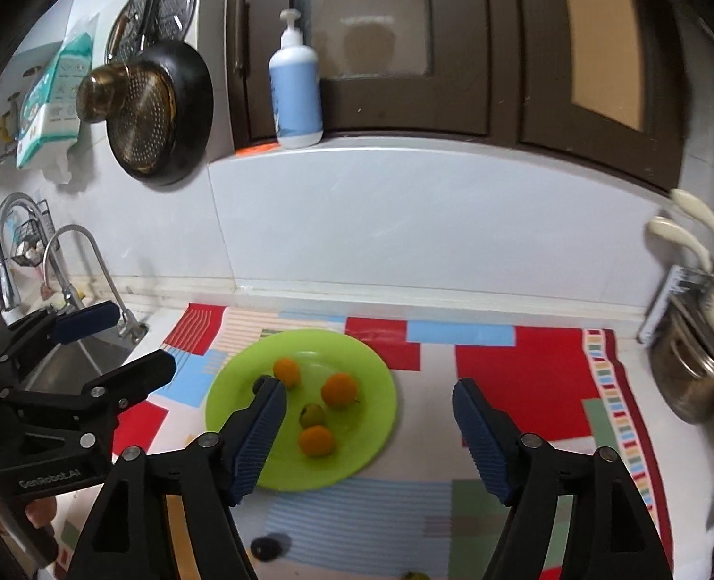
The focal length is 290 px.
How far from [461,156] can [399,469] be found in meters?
0.332

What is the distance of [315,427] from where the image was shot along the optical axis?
9.97 inches

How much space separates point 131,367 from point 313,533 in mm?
212

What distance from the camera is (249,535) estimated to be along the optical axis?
18.1cm

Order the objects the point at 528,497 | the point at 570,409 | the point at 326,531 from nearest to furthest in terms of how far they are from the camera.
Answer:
the point at 528,497 → the point at 326,531 → the point at 570,409

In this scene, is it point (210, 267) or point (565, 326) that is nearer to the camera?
point (565, 326)

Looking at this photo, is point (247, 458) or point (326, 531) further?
point (326, 531)

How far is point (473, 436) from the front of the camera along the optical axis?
0.085 metres

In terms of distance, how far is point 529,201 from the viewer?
290 millimetres

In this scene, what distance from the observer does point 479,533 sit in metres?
0.174

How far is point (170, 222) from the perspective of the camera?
392 millimetres

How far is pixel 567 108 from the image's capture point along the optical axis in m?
0.256

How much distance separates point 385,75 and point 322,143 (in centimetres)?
12.6

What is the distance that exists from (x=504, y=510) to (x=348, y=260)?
34.6 cm

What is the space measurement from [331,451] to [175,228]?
0.399 meters

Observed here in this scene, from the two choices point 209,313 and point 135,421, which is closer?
point 135,421

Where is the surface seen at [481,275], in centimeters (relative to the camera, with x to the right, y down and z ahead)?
(16.4, -2.0, 36.1)

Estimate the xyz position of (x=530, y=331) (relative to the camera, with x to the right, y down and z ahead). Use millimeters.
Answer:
(249, 57, 362)

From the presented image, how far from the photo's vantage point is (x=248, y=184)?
341mm

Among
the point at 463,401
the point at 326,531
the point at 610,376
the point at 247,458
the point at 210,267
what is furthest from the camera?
the point at 210,267

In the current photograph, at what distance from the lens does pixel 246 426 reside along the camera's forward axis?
3.16 inches

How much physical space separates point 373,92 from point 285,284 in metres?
0.298

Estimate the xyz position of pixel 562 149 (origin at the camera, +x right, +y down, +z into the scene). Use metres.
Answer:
(0.279, -0.198, 0.291)
